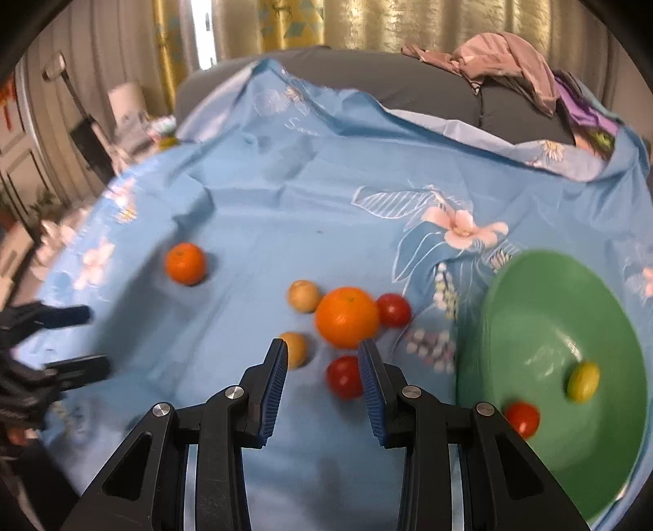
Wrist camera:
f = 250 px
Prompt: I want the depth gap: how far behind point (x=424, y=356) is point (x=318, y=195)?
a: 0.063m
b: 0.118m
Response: b: 0.118m

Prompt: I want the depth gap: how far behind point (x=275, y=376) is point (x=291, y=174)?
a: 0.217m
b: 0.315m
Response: a: 0.217m

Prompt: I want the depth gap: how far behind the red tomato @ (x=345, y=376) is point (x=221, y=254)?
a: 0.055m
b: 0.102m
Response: b: 0.102m

